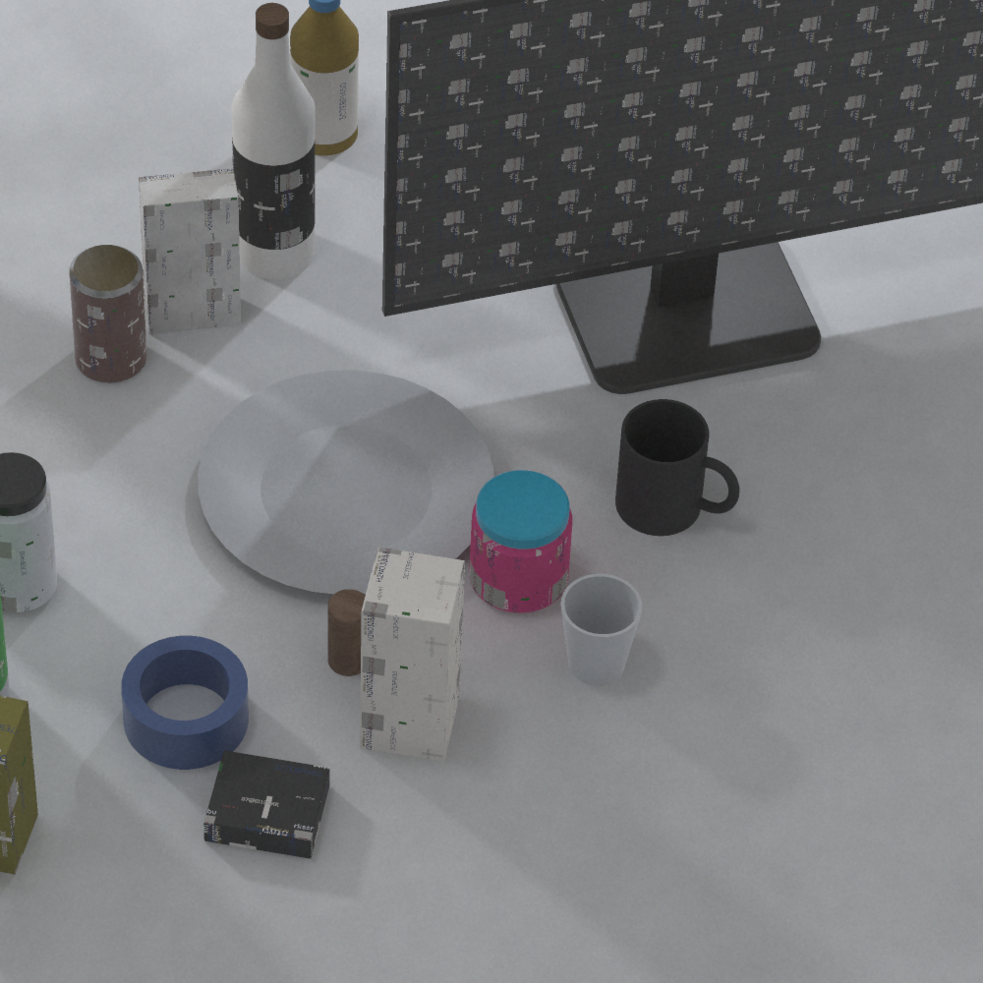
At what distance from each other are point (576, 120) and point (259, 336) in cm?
39.9

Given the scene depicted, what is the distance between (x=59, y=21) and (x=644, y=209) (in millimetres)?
708

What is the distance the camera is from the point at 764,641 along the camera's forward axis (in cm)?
348.8

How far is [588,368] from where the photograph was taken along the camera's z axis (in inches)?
145.37

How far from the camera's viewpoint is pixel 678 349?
12.132 feet

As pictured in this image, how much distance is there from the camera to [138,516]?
140.04 inches

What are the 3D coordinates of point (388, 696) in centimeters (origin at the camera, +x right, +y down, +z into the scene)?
(-8.6, 17.1, 333.5)

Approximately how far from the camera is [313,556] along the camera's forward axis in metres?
3.524

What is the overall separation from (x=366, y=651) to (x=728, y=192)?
611 mm

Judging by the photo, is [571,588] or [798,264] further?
[798,264]

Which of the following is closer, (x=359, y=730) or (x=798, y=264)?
(x=359, y=730)

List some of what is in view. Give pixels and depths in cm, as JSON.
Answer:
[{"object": "jar", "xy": [520, 542], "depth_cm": 342.4}, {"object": "box", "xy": [266, 804], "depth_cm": 332.2}]

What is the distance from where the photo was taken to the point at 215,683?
342.0 cm

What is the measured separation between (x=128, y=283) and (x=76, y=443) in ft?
0.511

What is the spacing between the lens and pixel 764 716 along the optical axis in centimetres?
343.4

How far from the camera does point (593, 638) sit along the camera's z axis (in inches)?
133.28

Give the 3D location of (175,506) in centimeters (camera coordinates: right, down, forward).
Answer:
(-28.2, 1.4, 356.6)
